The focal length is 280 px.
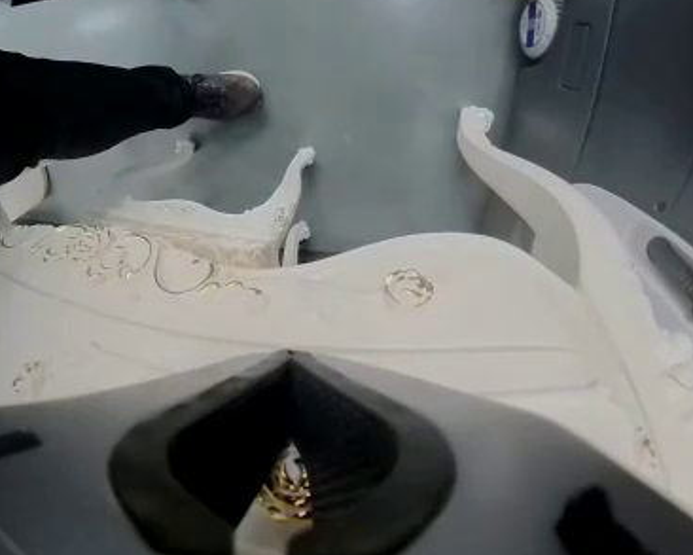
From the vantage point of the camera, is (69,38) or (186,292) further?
(69,38)

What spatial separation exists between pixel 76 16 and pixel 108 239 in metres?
0.851

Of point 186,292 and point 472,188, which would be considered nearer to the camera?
point 186,292

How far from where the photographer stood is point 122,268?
0.584 ft

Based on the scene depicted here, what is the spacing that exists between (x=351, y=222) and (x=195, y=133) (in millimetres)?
516

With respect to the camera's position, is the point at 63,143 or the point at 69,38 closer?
the point at 63,143

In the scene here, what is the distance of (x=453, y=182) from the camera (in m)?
0.736

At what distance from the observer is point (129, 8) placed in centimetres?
37.2

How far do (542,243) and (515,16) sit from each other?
0.544 metres

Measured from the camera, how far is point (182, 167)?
2.028 feet

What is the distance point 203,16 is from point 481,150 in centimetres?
67.3

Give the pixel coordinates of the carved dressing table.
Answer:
(476,298)

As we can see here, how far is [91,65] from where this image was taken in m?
0.270

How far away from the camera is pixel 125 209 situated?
1.282 feet

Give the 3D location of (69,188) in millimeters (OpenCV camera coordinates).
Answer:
(-1094, -302, 771)

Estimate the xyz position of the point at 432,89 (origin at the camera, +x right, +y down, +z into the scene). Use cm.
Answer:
(21.5, -41.5, 56.6)

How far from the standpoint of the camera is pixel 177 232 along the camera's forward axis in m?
0.378

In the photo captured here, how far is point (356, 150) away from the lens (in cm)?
67.5
